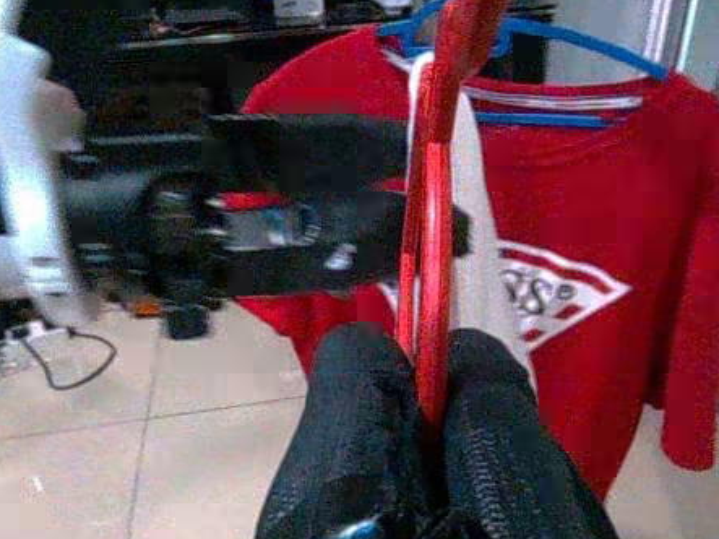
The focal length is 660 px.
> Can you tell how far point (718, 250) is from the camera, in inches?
Depth: 18.6 in.
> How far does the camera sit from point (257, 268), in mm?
Depth: 182 mm.
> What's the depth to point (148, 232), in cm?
Depth: 17.4 cm.
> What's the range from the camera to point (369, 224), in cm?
Close to 18.0 cm.
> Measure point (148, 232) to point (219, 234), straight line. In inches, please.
I get 0.7 in.
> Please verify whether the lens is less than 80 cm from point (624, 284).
Yes.
